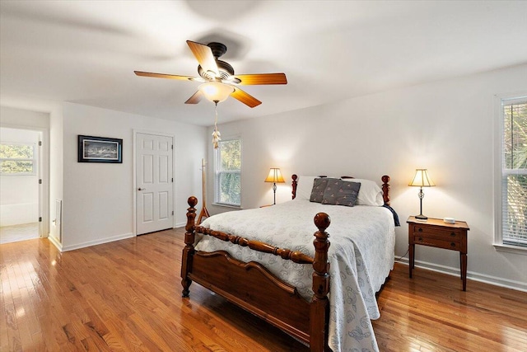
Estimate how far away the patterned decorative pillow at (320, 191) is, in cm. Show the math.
Endpoints: (321, 177), (316, 202)
Physical size ≈ 37.8 cm
Size in the image = √((321 - 316)² + (202 - 177)²) = 25 px
Focal length ≈ 230 px
Depth = focal length · physical size / size in the image = 230 · 37.8 / 25 = 347.8 cm
